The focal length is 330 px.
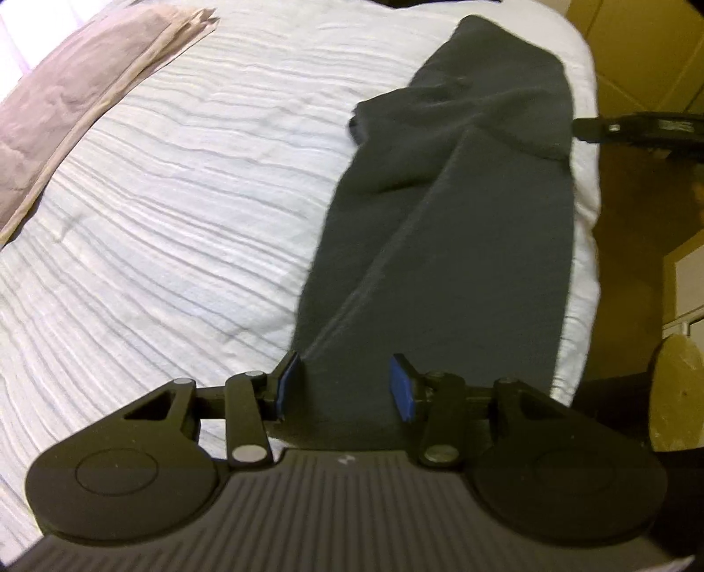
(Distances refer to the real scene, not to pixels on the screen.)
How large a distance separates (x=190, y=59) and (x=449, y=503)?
547mm

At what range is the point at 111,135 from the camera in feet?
0.98

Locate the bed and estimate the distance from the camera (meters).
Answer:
(185, 211), 0.249 meters

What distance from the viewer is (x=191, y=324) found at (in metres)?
0.21

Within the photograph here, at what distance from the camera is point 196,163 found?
10.70 inches

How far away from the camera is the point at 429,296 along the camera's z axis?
210mm

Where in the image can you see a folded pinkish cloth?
(84, 84)

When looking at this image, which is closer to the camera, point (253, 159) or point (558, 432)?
point (558, 432)

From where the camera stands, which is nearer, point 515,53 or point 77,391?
point 77,391

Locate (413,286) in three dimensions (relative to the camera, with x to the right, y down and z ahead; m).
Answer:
(0.043, -0.002, 0.212)

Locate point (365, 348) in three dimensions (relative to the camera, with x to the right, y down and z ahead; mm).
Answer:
(10, 34, 190)

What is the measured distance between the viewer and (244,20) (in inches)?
15.60

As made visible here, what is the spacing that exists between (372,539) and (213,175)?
0.953 ft

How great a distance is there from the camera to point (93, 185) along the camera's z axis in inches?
10.74

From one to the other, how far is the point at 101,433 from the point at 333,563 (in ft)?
0.20

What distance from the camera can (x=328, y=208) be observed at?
240mm

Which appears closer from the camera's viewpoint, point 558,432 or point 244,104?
point 558,432

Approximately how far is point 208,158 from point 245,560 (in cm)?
31.1

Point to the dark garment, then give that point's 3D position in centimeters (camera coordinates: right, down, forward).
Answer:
[448, 247], at (6.9, -2.9, 21.7)

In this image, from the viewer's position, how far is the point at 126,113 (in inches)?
12.32
